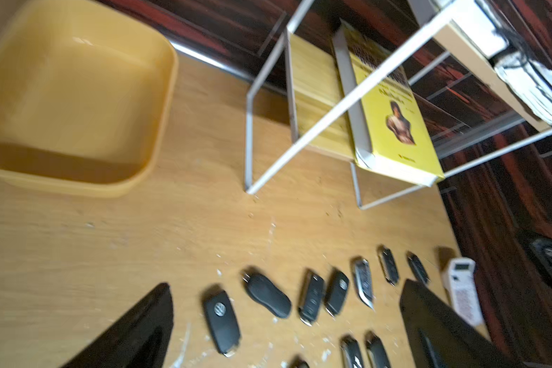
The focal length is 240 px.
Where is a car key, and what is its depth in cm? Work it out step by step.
Pixel: (220, 315)
Edges: (209, 329), (236, 320)
Size in the image = sqrt((236 - 209)^2 + (329 - 320)^2) = 28 px
Actual size: about 3.4 cm
Distance from the camera = focal length * actual size / size in the image = 240 * 3.4 / 28 = 29.1 cm
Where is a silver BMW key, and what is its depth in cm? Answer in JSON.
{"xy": [361, 267], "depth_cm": 46.8}
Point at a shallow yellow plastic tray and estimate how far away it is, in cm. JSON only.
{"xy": [55, 119], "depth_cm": 30.8}
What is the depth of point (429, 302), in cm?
7.0
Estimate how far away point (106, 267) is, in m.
0.276
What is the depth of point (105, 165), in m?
0.317
